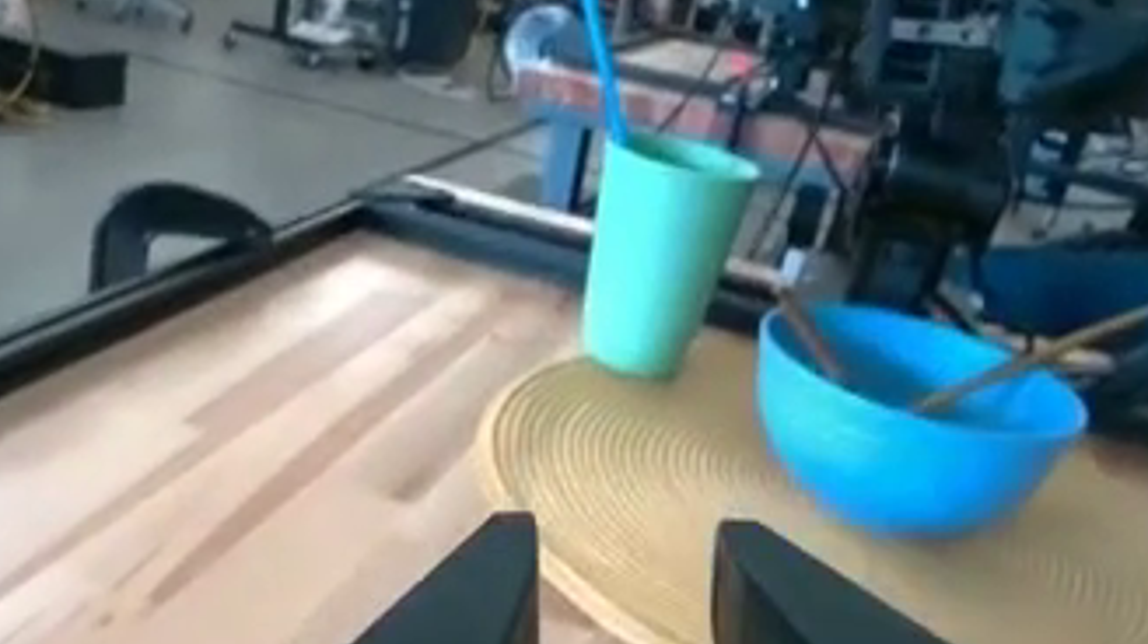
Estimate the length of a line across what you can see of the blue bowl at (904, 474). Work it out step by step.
Actual span ≈ 13.0 cm
Opposite edges: (756, 390), (1051, 464)
Span in pixels = √((1051 - 756)² + (464 - 390)²) = 304 px
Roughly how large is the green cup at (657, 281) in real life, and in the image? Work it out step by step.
Actual span ≈ 14.0 cm
Opposite edges: (639, 377), (686, 140)
Span in pixels = √((686 - 639)² + (377 - 140)²) = 242 px
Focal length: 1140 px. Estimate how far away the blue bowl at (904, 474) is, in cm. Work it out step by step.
Depth = focal length · actual span / span in pixels = 1140 · 13.0 / 304 = 48.8 cm
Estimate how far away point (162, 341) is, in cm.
58.4
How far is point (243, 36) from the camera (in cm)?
541.5
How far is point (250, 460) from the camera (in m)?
0.49
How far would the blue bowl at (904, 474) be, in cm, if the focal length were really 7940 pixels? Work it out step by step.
Depth = focal length · actual span / span in pixels = 7940 · 13.0 / 304 = 339.5 cm
